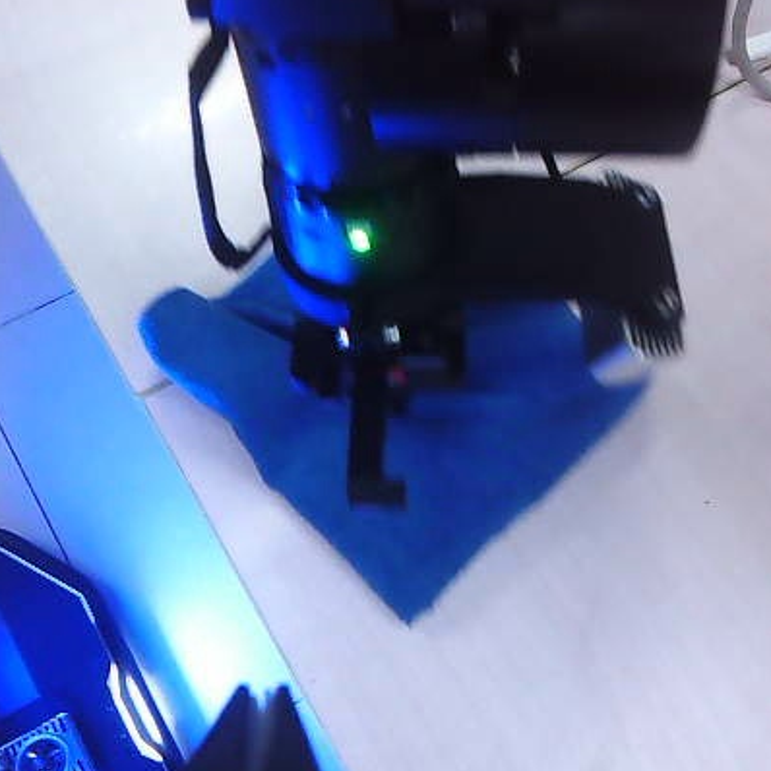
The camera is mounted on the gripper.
For alignment with the blue rag at (479, 448), the direction of travel is right.
Projected onto the approach axis, the distance from the fingertips to the blue rag at (479, 448) comes to 9.2 inches.
